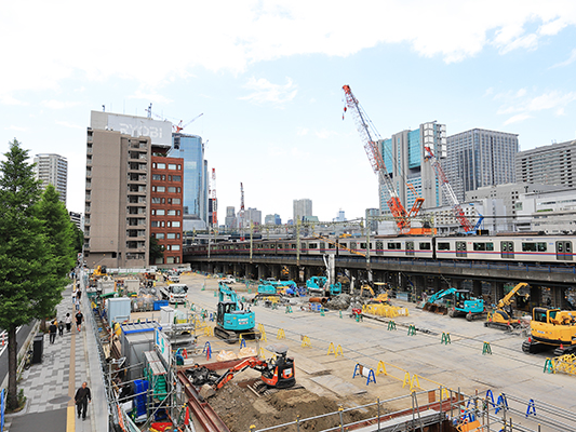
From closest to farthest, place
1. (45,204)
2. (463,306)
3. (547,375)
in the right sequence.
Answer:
1. (547,375)
2. (45,204)
3. (463,306)

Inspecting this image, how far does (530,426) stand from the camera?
13998 mm

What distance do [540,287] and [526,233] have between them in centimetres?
578

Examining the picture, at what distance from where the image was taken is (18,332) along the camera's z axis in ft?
102

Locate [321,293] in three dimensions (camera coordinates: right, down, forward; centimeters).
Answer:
(445, 1016, 5212)

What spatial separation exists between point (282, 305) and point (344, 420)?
31.0 metres

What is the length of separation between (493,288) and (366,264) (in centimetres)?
1681

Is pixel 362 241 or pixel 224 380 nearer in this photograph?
pixel 224 380

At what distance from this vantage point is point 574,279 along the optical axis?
113 feet

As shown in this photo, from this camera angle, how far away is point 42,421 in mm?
14561

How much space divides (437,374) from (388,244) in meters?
38.7

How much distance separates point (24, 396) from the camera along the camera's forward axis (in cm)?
1650

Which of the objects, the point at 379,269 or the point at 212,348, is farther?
the point at 379,269

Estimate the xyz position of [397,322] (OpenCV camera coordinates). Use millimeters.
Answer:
(9313, 9070, 33565)

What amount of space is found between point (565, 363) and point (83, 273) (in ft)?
191

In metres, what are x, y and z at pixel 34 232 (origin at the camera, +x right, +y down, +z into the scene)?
(-10.38, 0.69, 16.69)

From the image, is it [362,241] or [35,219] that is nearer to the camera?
[35,219]

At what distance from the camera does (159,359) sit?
1644cm

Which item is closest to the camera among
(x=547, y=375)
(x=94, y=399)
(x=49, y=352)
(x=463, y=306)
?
(x=94, y=399)

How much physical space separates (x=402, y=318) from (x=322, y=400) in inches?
874

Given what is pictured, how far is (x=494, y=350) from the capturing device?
2448cm

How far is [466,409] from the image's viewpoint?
1350cm

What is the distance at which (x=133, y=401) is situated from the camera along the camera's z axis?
1534 cm
